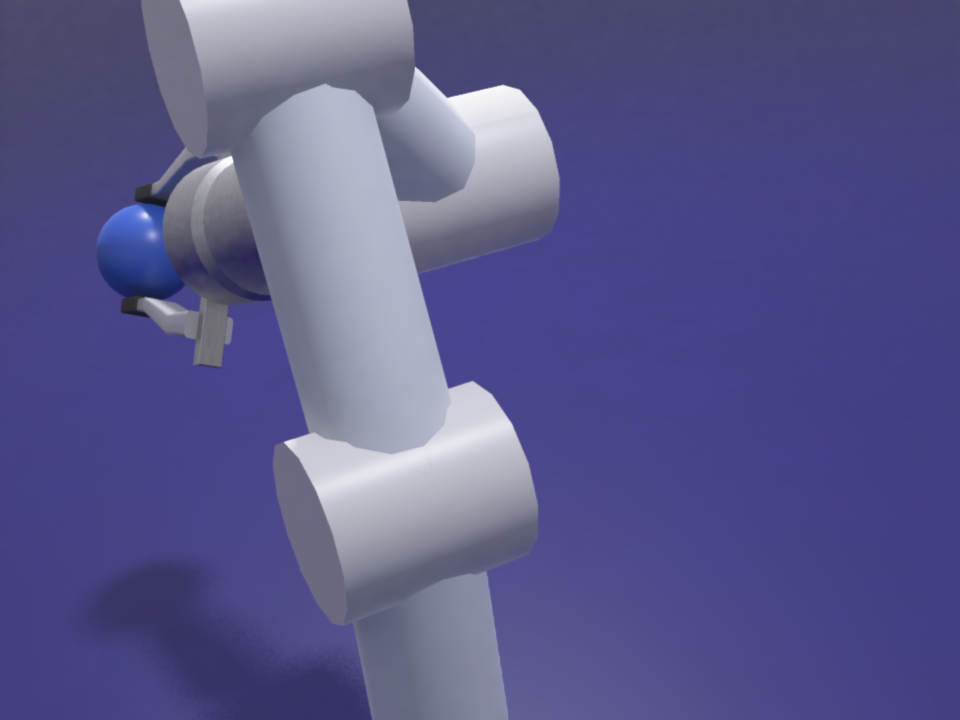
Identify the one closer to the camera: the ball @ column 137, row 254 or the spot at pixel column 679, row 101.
ball @ column 137, row 254
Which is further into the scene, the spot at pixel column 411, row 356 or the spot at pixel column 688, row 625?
spot at pixel column 688, row 625
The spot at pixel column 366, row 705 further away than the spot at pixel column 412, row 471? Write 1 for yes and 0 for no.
1
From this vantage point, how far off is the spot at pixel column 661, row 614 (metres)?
0.618
